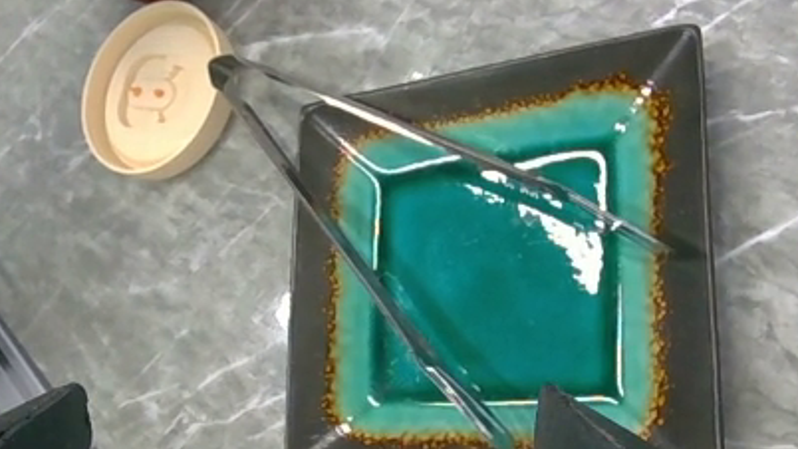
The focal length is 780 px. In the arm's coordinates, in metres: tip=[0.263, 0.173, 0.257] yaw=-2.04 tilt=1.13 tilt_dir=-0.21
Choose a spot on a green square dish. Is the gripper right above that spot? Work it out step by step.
Green square dish: at (529, 299)
Spot straight below the gripper: (585, 439)
Offset right in the image ≈ -0.020 m
Offset up in the image ≈ 0.066 m
Image right, in the arm's axes = (cos(yaw), sin(yaw)) = (cos(-2.04), sin(-2.04)) = (-0.452, -0.892)
Image up, in the arm's axes = (-sin(yaw), cos(yaw)) = (0.892, -0.452)
Move = offset right × image right + offset up × image up = -0.020 × (-0.452, -0.892) + 0.066 × (0.892, -0.452) = (0.068, -0.012) m
New position = tip + move = (0.263, 0.173) + (0.068, -0.012) = (0.331, 0.161) m
Distance to move = √(0.068² + (-0.012)²) = 0.069 m
Lined up (within 0.02 m)? 0.069 ≥ 0.02, so no
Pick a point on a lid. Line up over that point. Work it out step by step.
Lid: at (153, 114)
Spot straight below the gripper: (585, 439)
Offset right in the image ≈ -0.265 m
Offset up in the image ≈ 0.215 m
Image right, in the arm's axes = (cos(yaw), sin(yaw)) = (cos(-2.04), sin(-2.04)) = (-0.452, -0.892)
Image up, in the arm's axes = (-sin(yaw), cos(yaw)) = (0.892, -0.452)
Move = offset right × image right + offset up × image up = -0.265 × (-0.452, -0.892) + 0.215 × (0.892, -0.452) = (0.312, 0.139) m
New position = tip + move = (0.263, 0.173) + (0.312, 0.139) = (0.575, 0.312) m
Distance to move = √(0.312² + 0.139²) = 0.342 m
Lined up to begin with (within 0.02 m)? 0.342 ≥ 0.02, so no
